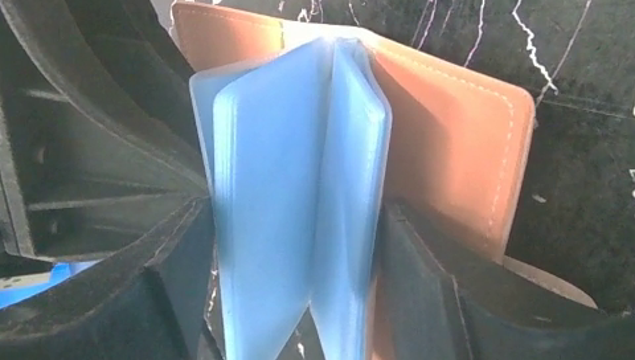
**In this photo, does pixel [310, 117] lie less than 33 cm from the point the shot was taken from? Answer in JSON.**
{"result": true}

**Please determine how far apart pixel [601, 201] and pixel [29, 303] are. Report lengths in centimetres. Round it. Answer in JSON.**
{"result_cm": 11}

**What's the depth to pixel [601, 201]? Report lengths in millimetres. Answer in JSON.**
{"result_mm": 122}

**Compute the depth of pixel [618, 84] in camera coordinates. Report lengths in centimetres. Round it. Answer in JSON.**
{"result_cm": 11}

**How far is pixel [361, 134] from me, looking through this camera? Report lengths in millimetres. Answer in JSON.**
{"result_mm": 129}

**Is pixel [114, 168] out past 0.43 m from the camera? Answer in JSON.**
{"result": false}

